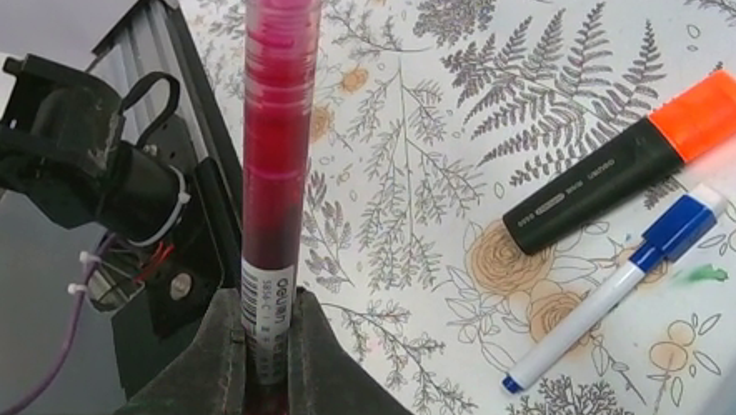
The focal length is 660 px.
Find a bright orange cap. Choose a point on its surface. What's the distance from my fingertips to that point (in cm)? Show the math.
Where the fingertips would meet: at (270, 308), depth ≈ 14.9 cm
Bright orange cap: at (715, 107), depth ≈ 25.6 cm
Forward = object depth - fingertip depth = 25.6 - 14.9 = 10.7 cm
Right of the fingertips ≈ 17.5 cm
Down from the fingertips ≈ -6.5 cm
Straight-line distance = √(forward² + right² + down²) = √(10.7² + 17.5² + (-6.5)²) = 21.5 cm
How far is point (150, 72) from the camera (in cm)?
58.8
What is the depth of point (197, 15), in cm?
61.4
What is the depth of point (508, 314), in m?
0.292
